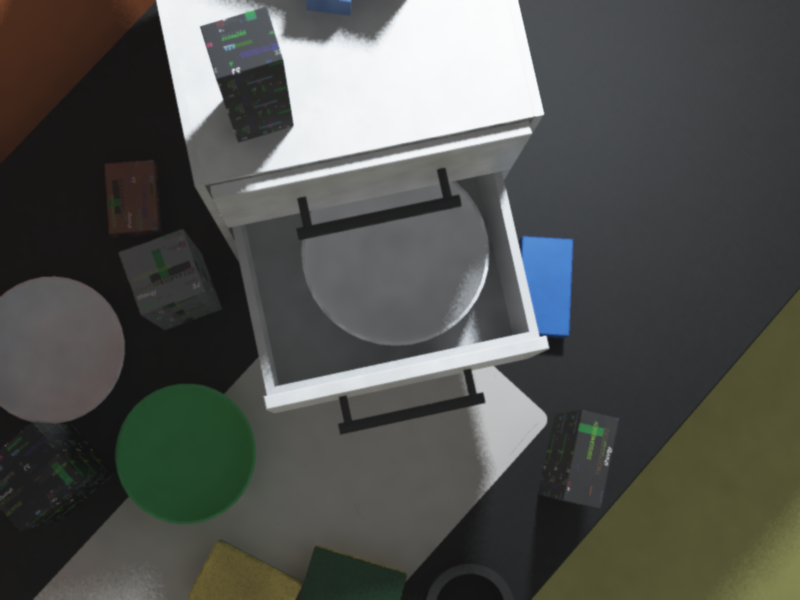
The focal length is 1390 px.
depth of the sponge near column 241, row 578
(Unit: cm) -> Approx. 150 cm.
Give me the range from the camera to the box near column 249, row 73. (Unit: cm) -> Approx. 92 cm.
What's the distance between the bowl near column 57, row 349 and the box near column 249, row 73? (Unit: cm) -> Approx. 72 cm.
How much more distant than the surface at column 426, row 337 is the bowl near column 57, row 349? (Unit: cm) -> Approx. 21 cm.
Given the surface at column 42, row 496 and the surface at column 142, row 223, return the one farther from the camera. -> The surface at column 142, row 223.
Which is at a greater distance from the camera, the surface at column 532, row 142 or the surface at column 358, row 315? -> The surface at column 532, row 142.
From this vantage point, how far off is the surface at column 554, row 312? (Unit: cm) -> Approx. 154 cm.
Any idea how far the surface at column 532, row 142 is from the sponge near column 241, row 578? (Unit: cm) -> Approx. 59 cm.
